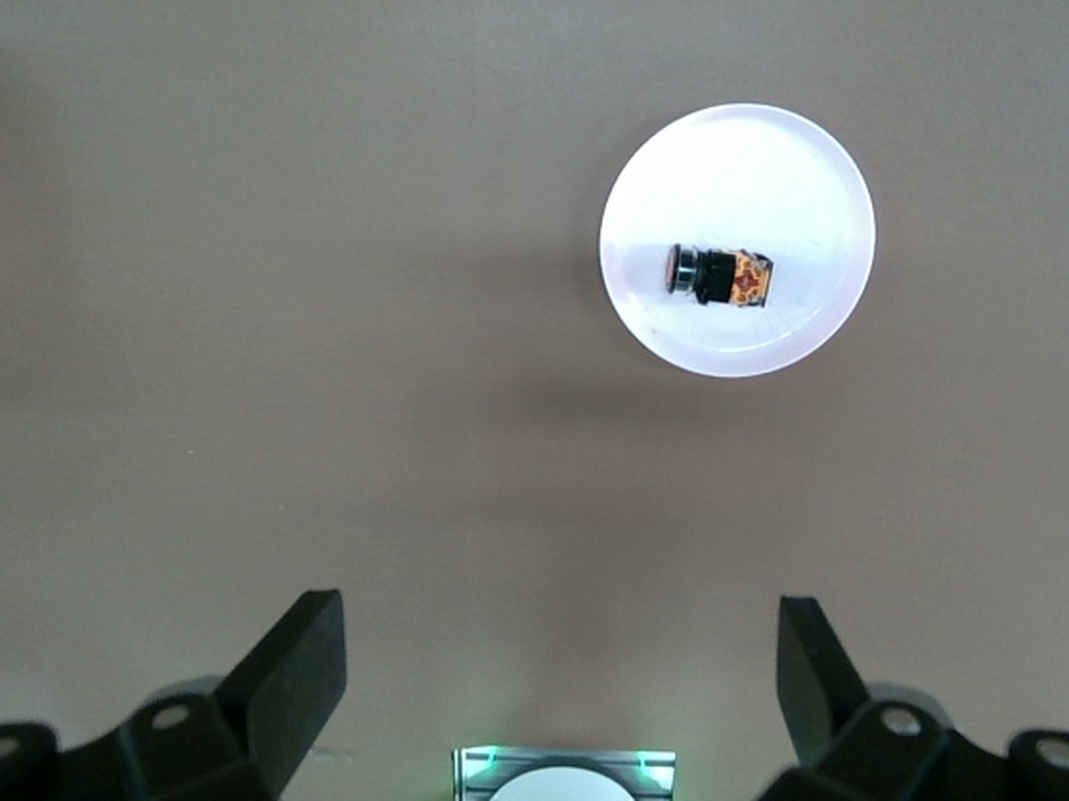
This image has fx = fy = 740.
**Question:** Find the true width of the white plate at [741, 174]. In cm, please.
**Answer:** 18.6 centimetres wide.

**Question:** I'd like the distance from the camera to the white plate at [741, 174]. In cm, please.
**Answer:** Maybe 50.0 centimetres.

